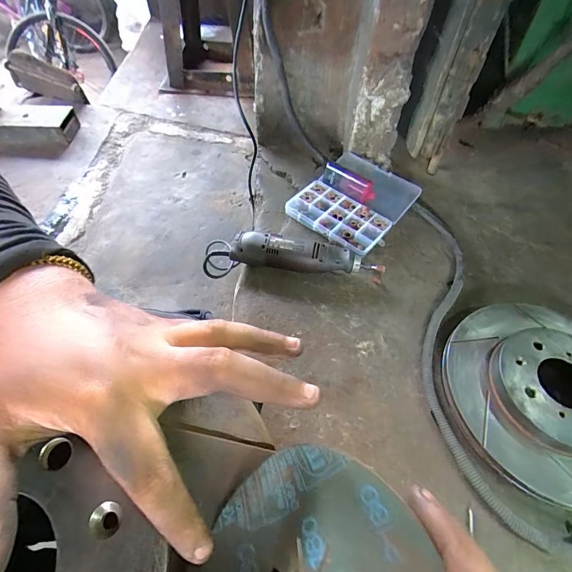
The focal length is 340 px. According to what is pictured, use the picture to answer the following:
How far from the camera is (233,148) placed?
114.4 centimetres

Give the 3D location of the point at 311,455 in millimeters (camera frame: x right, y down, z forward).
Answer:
(11, 74, 150)

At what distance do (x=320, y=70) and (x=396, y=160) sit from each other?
0.233m

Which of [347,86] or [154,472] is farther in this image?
[347,86]

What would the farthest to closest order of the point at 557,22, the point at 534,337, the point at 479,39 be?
the point at 557,22
the point at 479,39
the point at 534,337

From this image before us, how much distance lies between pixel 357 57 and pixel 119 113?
1.037 metres

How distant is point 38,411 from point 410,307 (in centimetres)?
48.3

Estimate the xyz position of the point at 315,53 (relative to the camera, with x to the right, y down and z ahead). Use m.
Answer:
(0.053, -0.416, 0.618)

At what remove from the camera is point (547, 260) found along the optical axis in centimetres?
59.4

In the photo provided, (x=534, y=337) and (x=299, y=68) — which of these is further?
(x=299, y=68)

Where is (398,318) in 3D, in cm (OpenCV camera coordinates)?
(16.8, 4.9, 51.4)

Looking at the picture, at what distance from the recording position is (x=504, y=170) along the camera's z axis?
71.5 centimetres

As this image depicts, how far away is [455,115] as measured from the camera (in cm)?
60.2

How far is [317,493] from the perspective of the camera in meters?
0.145

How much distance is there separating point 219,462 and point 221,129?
1.246 metres

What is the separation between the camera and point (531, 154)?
733mm

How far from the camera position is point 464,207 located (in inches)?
25.80

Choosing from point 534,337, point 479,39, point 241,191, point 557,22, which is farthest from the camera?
point 241,191

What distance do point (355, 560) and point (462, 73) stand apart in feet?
2.143

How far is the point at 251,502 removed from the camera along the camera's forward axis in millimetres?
164

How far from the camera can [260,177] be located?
2.347 ft

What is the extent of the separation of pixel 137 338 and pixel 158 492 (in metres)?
0.068
